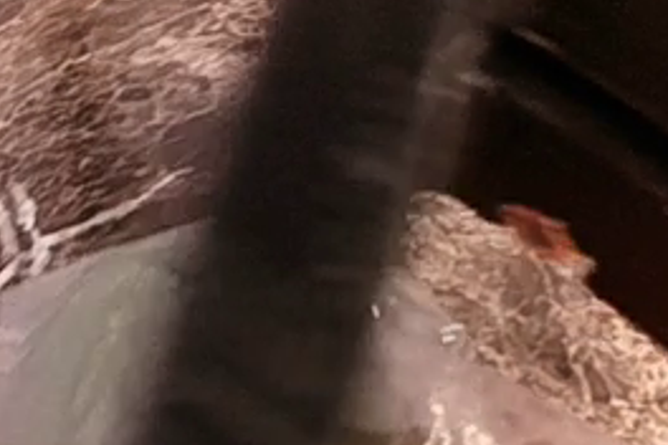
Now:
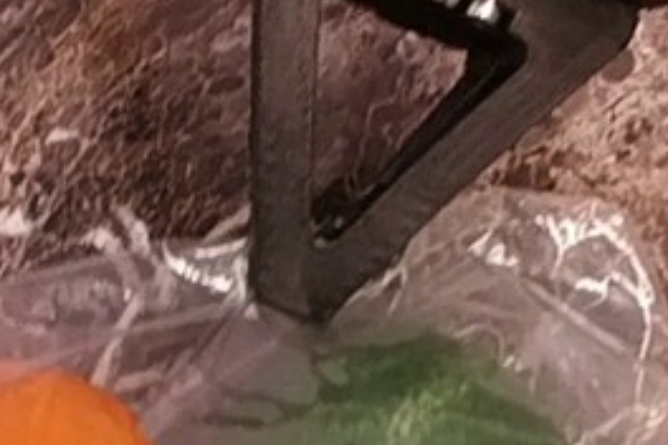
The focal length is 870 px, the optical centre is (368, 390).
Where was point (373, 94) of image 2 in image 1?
hidden
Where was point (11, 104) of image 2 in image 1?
out of view
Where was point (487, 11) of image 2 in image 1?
moved
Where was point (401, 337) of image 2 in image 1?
moved
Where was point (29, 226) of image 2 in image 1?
out of view
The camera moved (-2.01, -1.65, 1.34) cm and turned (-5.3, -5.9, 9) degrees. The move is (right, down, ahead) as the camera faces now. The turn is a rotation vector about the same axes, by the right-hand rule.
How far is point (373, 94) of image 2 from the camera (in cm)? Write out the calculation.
In image 1: hidden, so can't triangulate
Estimated depth ≈ 22.4 cm
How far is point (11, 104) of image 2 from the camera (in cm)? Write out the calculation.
In image 1: out of view, so can't triangulate
Estimated depth ≈ 23.2 cm
